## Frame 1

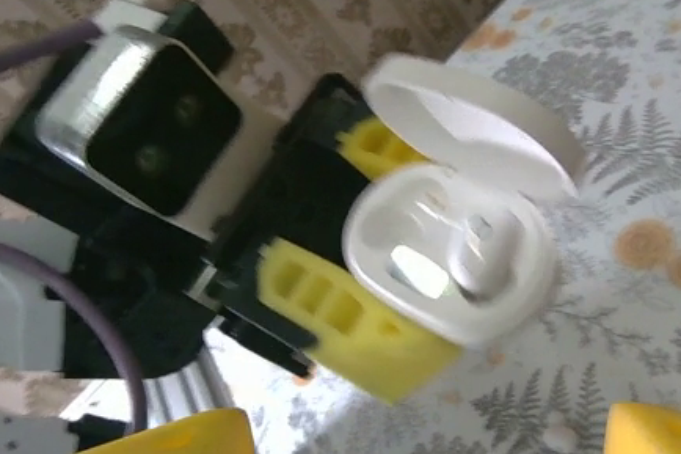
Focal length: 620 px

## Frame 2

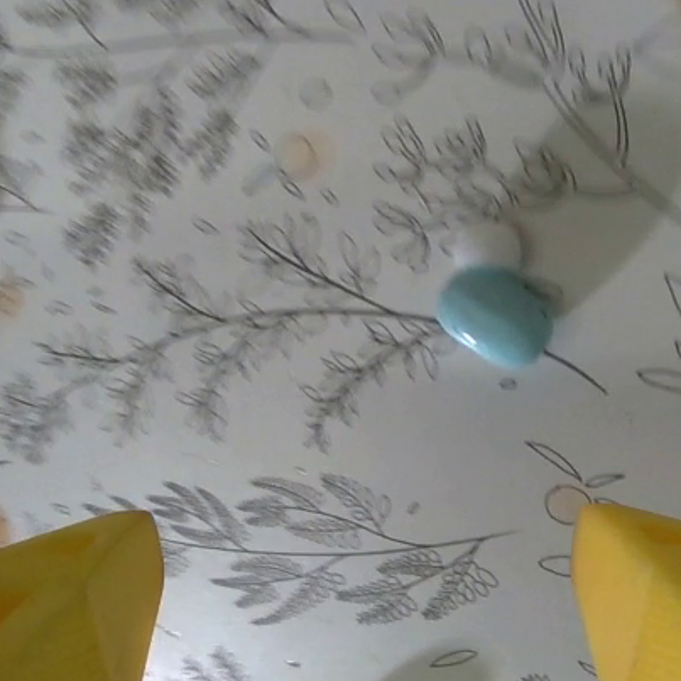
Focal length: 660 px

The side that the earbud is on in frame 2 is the right.
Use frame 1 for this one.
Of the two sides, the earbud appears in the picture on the right.
